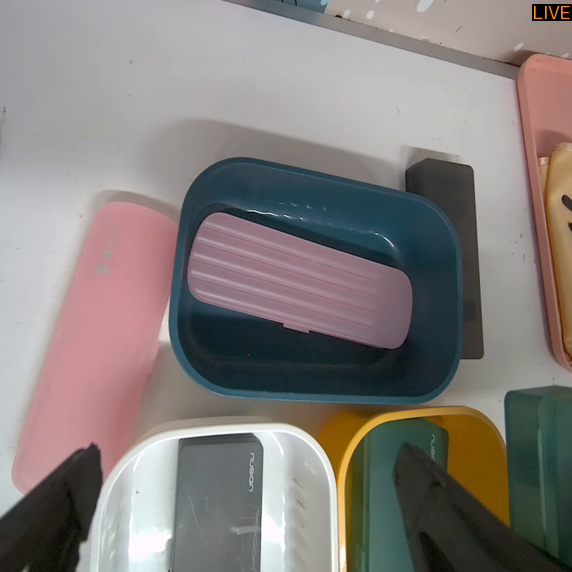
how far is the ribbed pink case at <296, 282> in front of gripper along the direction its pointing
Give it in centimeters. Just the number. 18.8
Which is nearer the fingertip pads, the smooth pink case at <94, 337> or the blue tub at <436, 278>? smooth pink case
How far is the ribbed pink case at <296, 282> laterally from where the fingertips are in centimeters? right by 4.2
